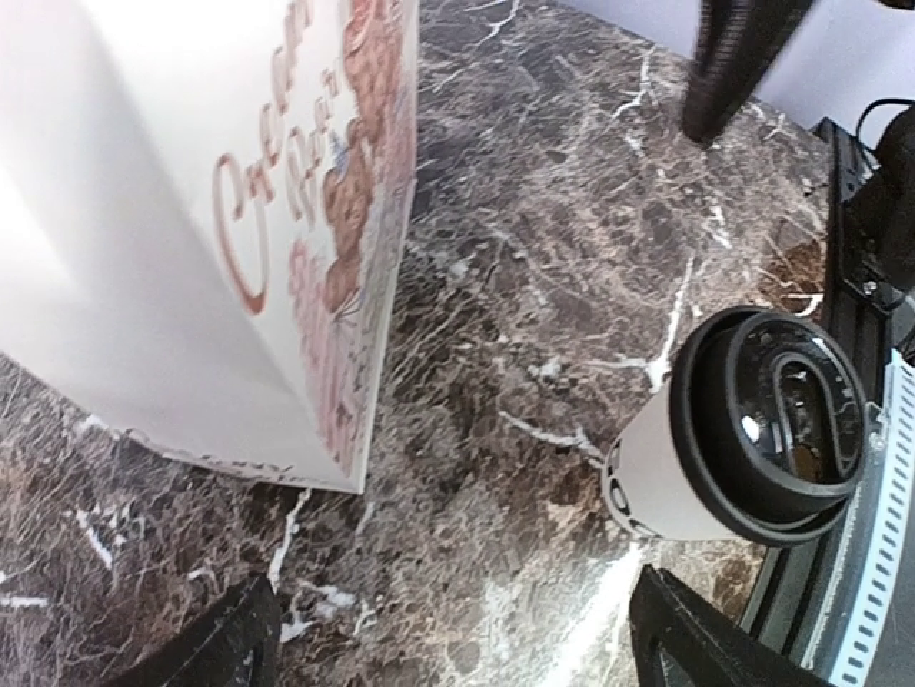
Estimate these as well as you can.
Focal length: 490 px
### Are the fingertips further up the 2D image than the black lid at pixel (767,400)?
No

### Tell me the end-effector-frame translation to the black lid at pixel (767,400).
Right by 9.9cm; up by 1.8cm; forward by 5.1cm

